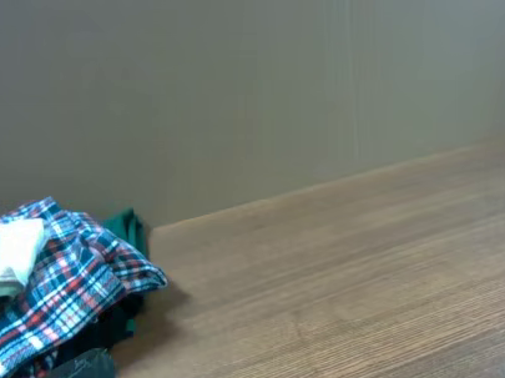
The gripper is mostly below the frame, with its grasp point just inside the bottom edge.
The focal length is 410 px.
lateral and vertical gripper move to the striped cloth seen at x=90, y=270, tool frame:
left by 19 centimeters and down by 11 centimeters
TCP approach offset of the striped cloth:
22 centimeters
